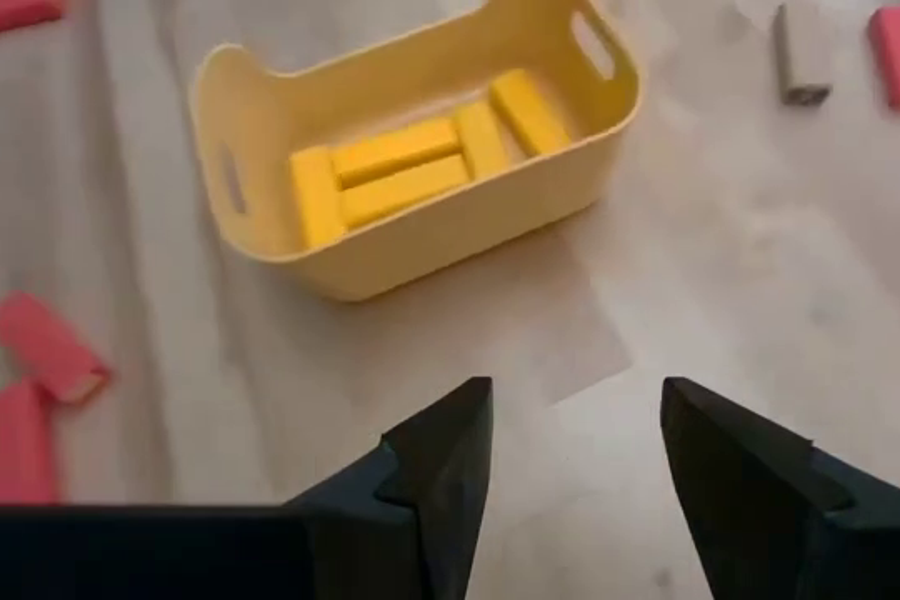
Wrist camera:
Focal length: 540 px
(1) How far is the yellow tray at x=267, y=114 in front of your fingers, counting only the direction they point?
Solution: ~22.3 centimetres.
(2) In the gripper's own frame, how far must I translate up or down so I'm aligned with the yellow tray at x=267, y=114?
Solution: Up: 4.9 centimetres.
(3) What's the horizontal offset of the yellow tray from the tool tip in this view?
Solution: Left: 15.9 centimetres.
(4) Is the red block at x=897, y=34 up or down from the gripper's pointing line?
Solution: Up.
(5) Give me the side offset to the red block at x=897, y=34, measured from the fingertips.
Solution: Right: 21.8 centimetres.
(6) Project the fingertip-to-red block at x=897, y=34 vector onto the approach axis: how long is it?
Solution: ~27.5 centimetres.
